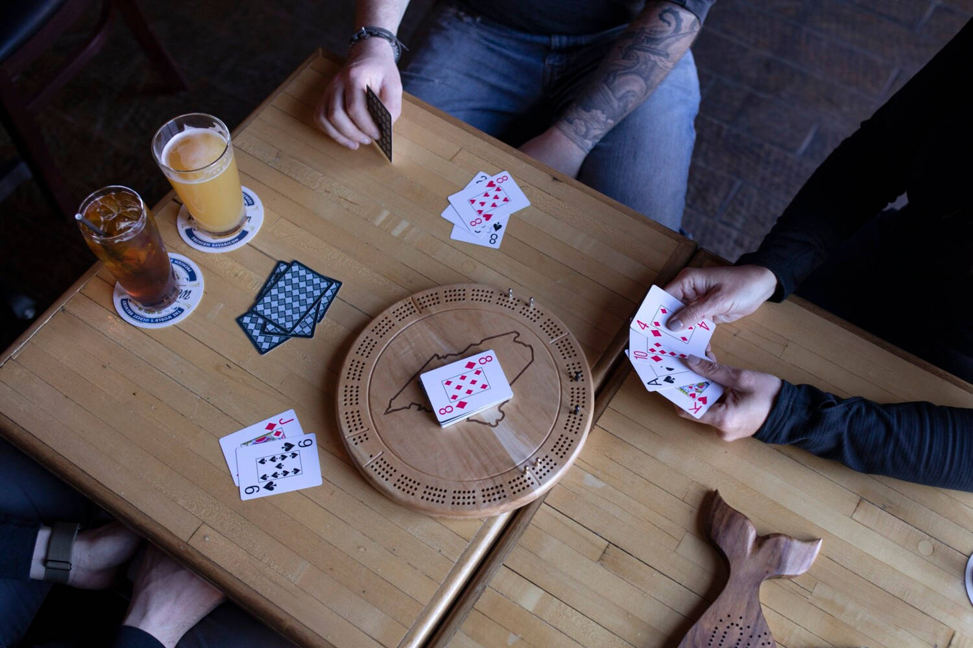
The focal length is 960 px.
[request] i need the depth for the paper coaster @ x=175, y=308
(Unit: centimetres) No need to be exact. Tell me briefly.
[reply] Depth: 105 cm.
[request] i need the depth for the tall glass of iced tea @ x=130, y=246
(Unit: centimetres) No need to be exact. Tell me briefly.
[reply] Depth: 97 cm.
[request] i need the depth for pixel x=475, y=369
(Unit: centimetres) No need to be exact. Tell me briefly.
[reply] Depth: 99 cm.
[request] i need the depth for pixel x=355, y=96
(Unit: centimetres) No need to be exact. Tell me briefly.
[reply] Depth: 114 cm.
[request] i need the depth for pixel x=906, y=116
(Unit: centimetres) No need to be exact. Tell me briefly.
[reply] Depth: 110 cm.
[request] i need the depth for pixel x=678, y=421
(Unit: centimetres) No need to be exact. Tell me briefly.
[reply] Depth: 101 cm.
